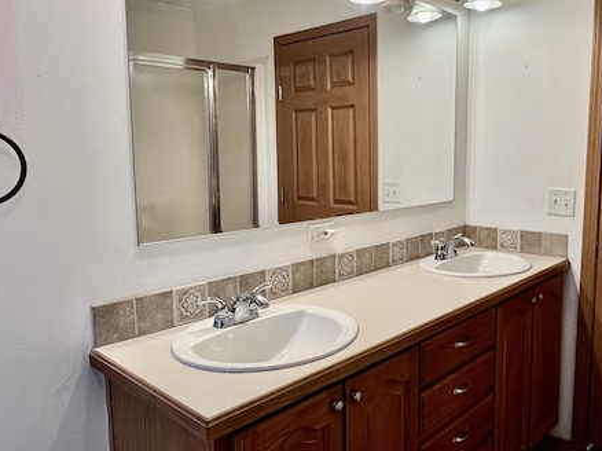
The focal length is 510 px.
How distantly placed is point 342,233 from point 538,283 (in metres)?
0.80

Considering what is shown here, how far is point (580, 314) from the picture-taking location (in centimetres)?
216

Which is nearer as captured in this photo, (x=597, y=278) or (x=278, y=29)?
(x=278, y=29)

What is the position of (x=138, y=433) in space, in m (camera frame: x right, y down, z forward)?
(-0.38, 0.49, 1.27)

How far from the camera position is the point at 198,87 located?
1501 millimetres

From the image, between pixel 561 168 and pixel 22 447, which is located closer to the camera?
pixel 22 447

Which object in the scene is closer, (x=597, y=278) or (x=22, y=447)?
(x=22, y=447)

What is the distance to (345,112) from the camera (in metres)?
1.93

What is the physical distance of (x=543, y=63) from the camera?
7.05ft

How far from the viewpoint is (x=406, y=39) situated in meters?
2.13

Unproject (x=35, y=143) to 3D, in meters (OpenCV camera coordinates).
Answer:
(-0.60, -0.19, 1.23)

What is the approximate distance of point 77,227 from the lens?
4.28 ft

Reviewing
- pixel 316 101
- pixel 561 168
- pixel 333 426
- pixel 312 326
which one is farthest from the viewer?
pixel 561 168

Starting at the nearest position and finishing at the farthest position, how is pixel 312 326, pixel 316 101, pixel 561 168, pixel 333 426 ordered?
1. pixel 333 426
2. pixel 312 326
3. pixel 316 101
4. pixel 561 168

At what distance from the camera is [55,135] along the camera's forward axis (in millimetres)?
1254

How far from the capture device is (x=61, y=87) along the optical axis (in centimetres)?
125

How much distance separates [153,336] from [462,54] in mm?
1865

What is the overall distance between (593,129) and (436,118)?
659 millimetres

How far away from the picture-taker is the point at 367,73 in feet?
6.54

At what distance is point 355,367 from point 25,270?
79cm

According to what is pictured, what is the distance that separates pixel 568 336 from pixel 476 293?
839mm

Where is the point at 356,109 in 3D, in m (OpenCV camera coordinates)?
(0.22, -0.45, 1.97)

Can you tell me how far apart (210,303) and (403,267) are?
91cm
